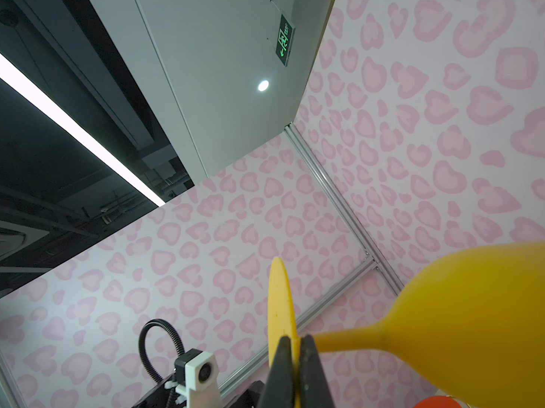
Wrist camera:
distance from camera to pixel (137,127), in cm?

281.1 cm.

Could you tell me how far apart pixel (138,116) and pixel (2,249) really are, in cm?

164.0 cm.

Not the pixel distance, the real one: how far is pixel (406,173) from pixel (517,140), in cm?

23.3 cm.

I'd like the distance from the camera to pixel (138,116). (in cm)

270.9 cm.

Check whether the distance from the camera to pixel (406,173) exceeds 40 cm. Yes or no?

Yes.

Depth-wise, pixel (517,140) or pixel (424,128): which comes first?

Pixel (517,140).

How much distance separates the camera from pixel (539,316), in cm?

9.1 cm.

Estimate depth: pixel (2,249). (in cm)

247.7 cm.

